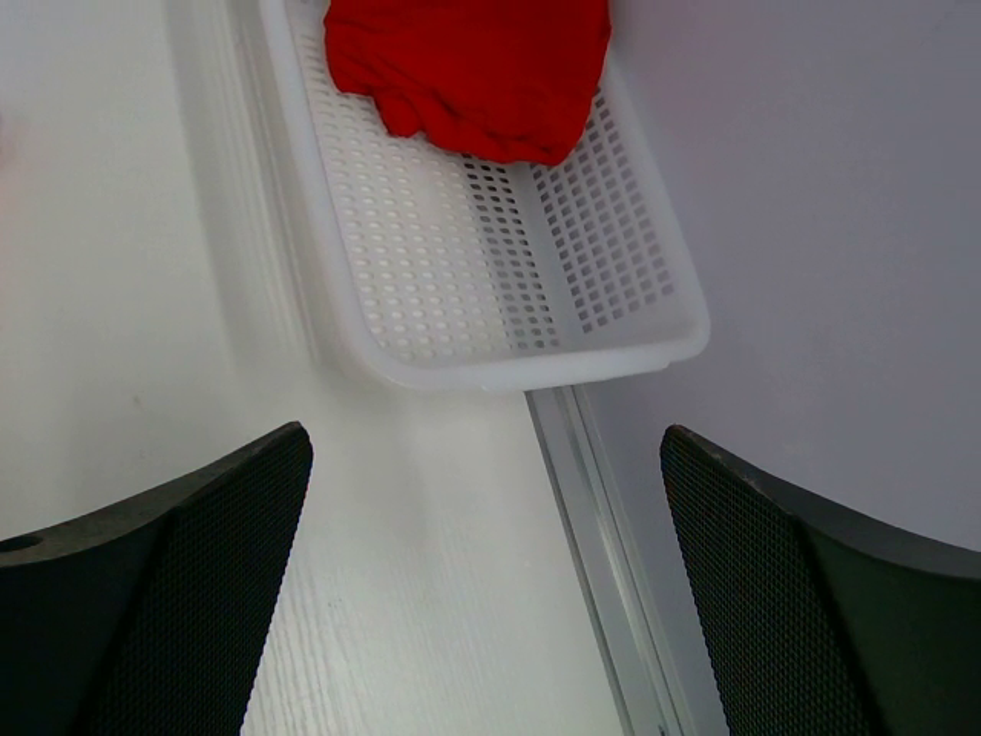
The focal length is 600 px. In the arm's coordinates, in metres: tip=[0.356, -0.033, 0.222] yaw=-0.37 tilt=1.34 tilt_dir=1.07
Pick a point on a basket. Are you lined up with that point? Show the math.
Basket: at (479, 275)
Spot straight below the gripper: (300, 544)
Error right in the picture ≈ 0.099 m
Error up in the picture ≈ 0.196 m
Picture right, in the arm's axes = (cos(yaw), sin(yaw)) = (cos(-0.37), sin(-0.37)) = (0.932, -0.362)
Picture up, in the arm's axes = (-sin(yaw), cos(yaw)) = (0.362, 0.932)
Move = error right · picture right + error up · picture up = 0.099 · (0.932, -0.362) + 0.196 · (0.362, 0.932) = (0.163, 0.147) m
Target = tip + move = (0.356, -0.033) + (0.163, 0.147) = (0.519, 0.114) m
Length of the move = √(0.163² + 0.147²) = 0.219 m
Lined up (within 0.02 m)? 0.219 ≥ 0.02, so no
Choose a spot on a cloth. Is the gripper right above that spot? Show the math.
Cloth: at (495, 77)
Spot straight below the gripper: (300, 544)
Error right in the picture ≈ 0.081 m
Error up in the picture ≈ 0.330 m
Picture right, in the arm's axes = (cos(yaw), sin(yaw)) = (cos(-0.37), sin(-0.37)) = (0.932, -0.362)
Picture up, in the arm's axes = (-sin(yaw), cos(yaw)) = (0.362, 0.932)
Move = error right · picture right + error up · picture up = 0.081 · (0.932, -0.362) + 0.330 · (0.362, 0.932) = (0.195, 0.278) m
Target = tip + move = (0.356, -0.033) + (0.195, 0.278) = (0.551, 0.245) m
Length of the move = √(0.195² + 0.278²) = 0.340 m
Lined up (within 0.02 m)? 0.340 ≥ 0.02, so no
